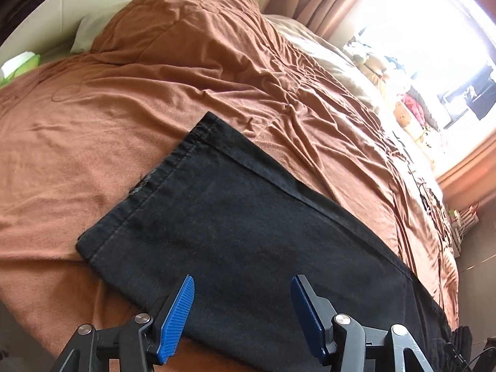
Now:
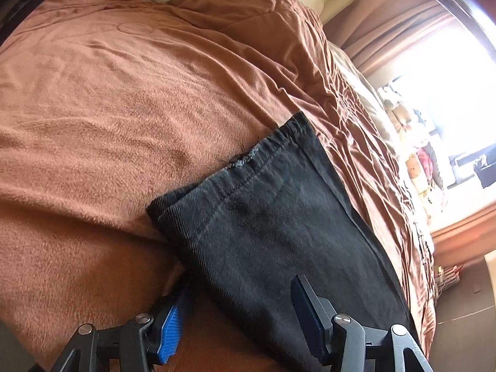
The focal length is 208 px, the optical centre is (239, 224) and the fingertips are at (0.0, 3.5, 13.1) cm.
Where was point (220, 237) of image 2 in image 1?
[117, 251]
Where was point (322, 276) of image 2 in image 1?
[231, 262]
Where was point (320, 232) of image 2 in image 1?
[235, 220]
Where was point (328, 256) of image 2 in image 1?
[241, 242]
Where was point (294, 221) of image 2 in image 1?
[192, 221]
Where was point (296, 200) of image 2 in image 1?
[195, 201]
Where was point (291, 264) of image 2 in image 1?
[188, 258]
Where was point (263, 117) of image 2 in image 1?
[174, 132]
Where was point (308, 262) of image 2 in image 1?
[209, 253]
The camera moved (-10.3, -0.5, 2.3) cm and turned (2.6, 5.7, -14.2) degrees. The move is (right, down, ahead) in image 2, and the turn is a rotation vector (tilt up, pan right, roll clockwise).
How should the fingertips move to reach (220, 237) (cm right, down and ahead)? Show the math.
Match in image 1: (117, 251)
Lens distortion: too large to triangulate
Depth ≈ 11.1 cm
Right of the camera = (x - centre x) · depth / focal length = (220 - 239) · 11.1 / 208 = -1.0 cm
Down from the camera = (y - centre y) · depth / focal length = (237 - 224) · 11.1 / 208 = 0.7 cm
Offset = (right, down, depth) - fingertips = (-1.0, 0.7, 11.1) - (0.0, 3.5, 13.1) = (-1.0, -2.8, -2.0) cm
Between the fingers? no
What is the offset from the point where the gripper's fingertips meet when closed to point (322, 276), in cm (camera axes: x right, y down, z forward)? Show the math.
Match in image 1: (231, 262)
Lens distortion: small
Corrected for the turn = (231, 262) rotated by (-2.6, -5.7, 14.2) degrees = (200, 266)
Parallax in x = 200 - 322 = -122 px
Pixels from centre = 200 - 239 = -39 px
Depth = (focal length · move right - pixels from centre · move ahead) / parallax = (208 · (-10.3) - (-39) · 2.3) / (-122) = (-2142.4 - (-89.7)) / (-122) = -2052.7 / (-122) = 16.8 cm
Right of the camera ≈ 7.3 cm
Down from the camera ≈ 4.5 cm
Offset = (right, down, depth) - fingertips = (7.3, 4.5, 16.8) - (0.0, 3.5, 13.1) = (7.3, 1.0, 3.7) cm
Between the fingers? no
